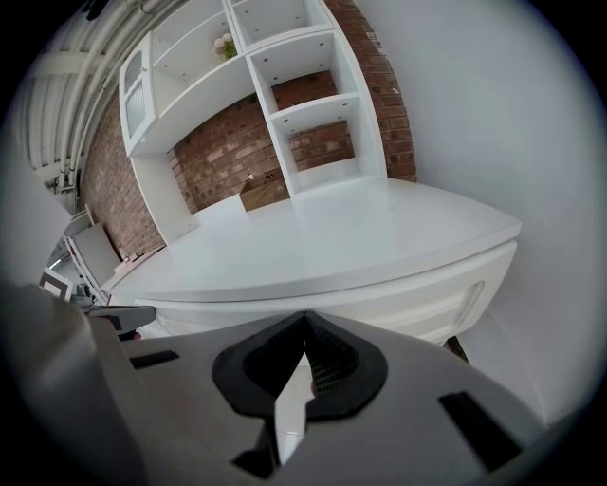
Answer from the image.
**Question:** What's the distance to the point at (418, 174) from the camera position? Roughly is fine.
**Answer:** 58cm

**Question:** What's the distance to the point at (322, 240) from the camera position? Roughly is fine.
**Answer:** 14cm

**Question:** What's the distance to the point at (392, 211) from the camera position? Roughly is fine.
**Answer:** 16cm

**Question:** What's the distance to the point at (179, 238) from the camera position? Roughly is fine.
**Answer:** 62cm

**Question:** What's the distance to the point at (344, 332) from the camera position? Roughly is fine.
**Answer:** 7cm

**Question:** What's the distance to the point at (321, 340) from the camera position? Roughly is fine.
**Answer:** 8cm

